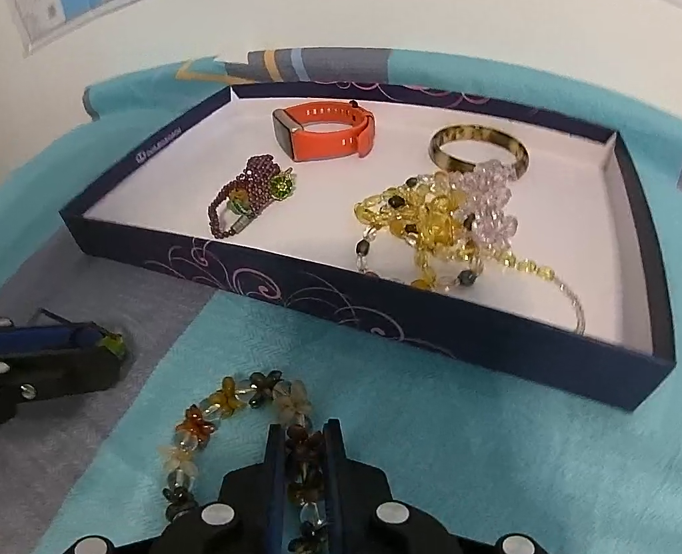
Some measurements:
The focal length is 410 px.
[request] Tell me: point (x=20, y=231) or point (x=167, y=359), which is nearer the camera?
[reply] point (x=167, y=359)
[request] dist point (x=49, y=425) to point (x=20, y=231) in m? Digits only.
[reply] 0.213
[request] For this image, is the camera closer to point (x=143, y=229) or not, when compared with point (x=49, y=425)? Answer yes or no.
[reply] No
